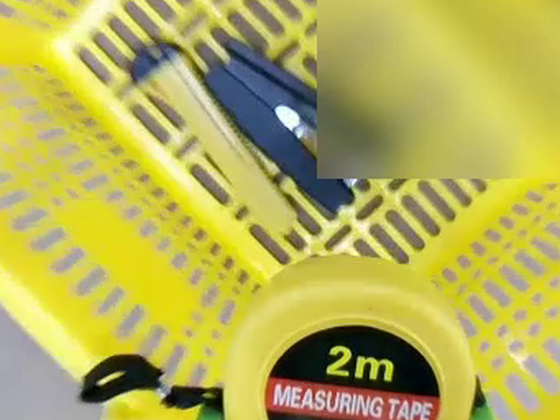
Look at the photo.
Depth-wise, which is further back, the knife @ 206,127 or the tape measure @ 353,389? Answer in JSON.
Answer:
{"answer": "knife"}
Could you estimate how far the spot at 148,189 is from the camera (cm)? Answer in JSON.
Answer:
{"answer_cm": 34.1}
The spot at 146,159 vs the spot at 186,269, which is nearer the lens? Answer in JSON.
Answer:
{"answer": "spot at 186,269"}
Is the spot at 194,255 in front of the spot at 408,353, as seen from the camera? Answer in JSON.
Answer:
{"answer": false}
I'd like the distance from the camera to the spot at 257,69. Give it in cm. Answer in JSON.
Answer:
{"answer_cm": 34.4}
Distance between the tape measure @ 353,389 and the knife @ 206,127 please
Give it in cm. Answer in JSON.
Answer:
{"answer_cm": 26.5}
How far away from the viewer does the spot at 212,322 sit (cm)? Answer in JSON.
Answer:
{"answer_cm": 28.3}
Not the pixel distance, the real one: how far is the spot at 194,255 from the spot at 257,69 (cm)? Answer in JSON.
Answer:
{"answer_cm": 11.3}
